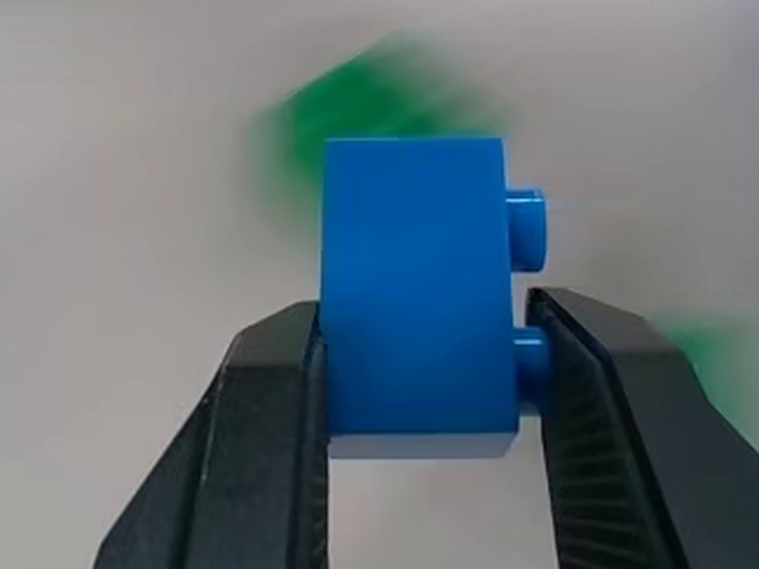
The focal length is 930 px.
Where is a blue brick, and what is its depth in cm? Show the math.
Location: (418, 303)
Edges: (433, 136), (433, 457)
Span in pixels = 457 - 136 = 321 px
Actual span: about 3.4 cm
Depth = focal length * actual span / span in pixels = 930 * 3.4 / 321 = 9.9 cm
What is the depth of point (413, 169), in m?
0.100
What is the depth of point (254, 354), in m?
0.079
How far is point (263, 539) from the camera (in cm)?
6.2
